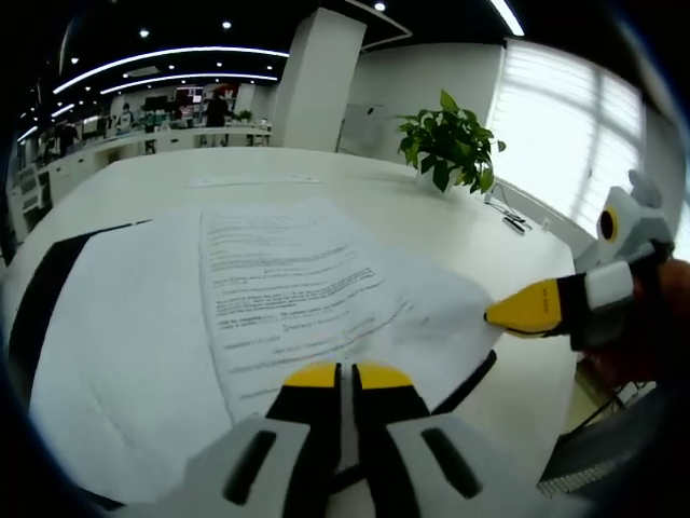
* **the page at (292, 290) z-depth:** 166 millimetres
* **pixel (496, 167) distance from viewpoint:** 1810 millimetres
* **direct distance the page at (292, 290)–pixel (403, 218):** 287 millimetres
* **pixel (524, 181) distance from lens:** 1602 millimetres
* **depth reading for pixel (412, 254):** 276 millimetres
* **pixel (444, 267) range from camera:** 272 millimetres
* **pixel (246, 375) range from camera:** 102 millimetres
